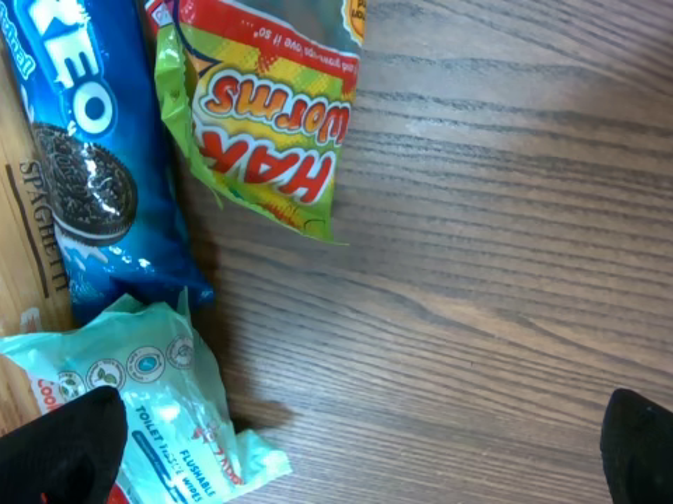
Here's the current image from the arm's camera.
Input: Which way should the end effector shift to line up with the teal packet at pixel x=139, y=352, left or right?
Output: left
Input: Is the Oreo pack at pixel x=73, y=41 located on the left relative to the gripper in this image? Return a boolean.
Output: true
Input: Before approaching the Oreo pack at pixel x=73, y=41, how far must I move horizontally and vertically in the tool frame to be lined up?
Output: 0.096 m to the left, then 0.069 m up
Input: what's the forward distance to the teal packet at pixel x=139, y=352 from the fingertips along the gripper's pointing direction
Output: 0.071 m
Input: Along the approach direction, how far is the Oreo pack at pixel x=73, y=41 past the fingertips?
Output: 0.098 m
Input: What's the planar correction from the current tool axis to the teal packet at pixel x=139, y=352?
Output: 0.085 m to the left, then 0.041 m down
